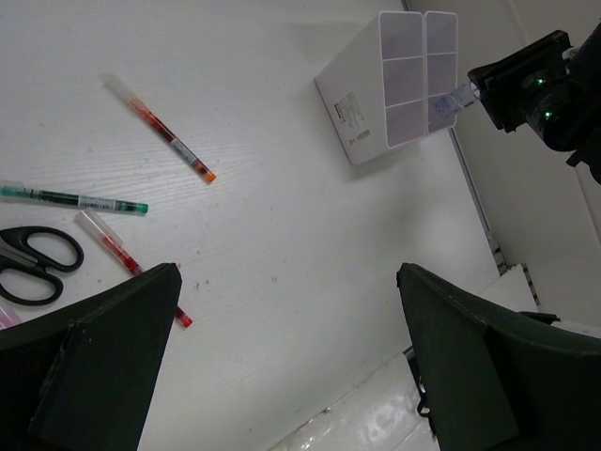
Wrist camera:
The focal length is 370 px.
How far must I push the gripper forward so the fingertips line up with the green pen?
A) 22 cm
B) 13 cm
B)
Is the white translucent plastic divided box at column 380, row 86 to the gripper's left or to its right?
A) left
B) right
B)
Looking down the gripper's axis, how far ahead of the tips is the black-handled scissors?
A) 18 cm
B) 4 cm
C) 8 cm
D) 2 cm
C)
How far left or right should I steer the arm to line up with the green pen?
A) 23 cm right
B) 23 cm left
B)
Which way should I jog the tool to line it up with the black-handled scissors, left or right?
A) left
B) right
A)
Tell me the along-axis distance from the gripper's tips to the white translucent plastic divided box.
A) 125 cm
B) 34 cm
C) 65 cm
B)
